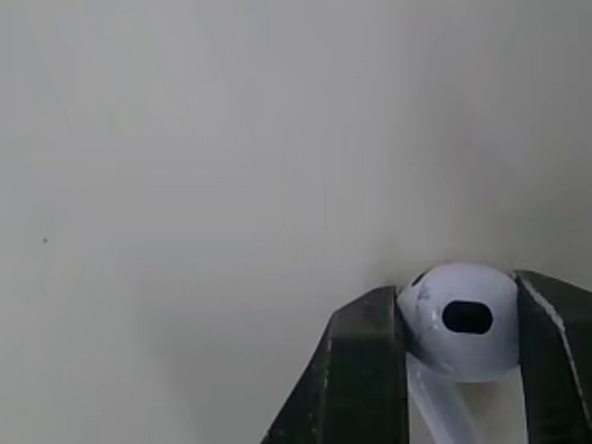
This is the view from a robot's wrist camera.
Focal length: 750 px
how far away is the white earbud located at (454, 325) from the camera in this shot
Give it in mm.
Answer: 91 mm
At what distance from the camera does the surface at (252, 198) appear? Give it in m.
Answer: 0.099 m
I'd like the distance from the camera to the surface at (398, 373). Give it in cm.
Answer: 7.3 cm
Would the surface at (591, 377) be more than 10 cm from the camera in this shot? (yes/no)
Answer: no
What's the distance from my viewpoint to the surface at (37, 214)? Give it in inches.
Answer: 4.1 in
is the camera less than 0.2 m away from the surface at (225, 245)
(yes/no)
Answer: yes
